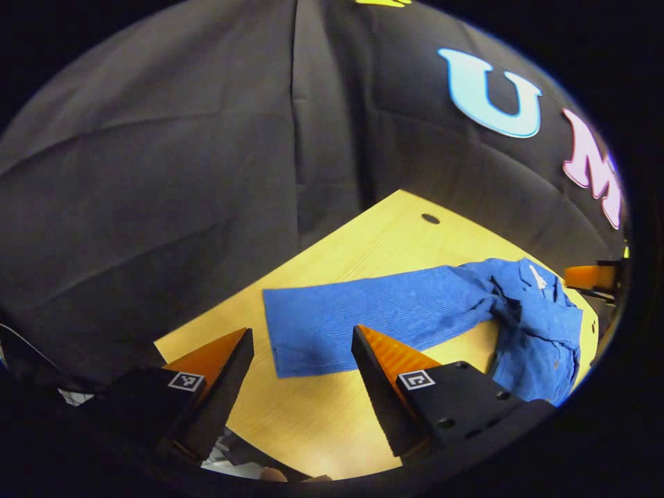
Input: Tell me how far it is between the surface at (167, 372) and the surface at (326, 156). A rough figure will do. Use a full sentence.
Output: The straight-line distance between the surface at (167, 372) and the surface at (326, 156) is 0.73 metres.
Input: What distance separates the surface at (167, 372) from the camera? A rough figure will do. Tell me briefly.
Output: The depth of the surface at (167, 372) is 0.06 metres.
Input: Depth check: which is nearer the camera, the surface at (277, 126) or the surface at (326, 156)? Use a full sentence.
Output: In the comparison between the surface at (277, 126) and the surface at (326, 156), the closer to the camera is the surface at (277, 126).
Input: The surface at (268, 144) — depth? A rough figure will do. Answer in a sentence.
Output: The camera's distance to the surface at (268, 144) comes out to 0.51 metres.
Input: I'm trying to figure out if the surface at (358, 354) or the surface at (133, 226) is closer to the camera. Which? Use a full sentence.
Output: In the depth comparison of the surface at (358, 354) and the surface at (133, 226), the closer one is the surface at (358, 354).
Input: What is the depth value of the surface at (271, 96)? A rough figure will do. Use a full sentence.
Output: In camera coordinates, the surface at (271, 96) has a depth of 0.44 metres.
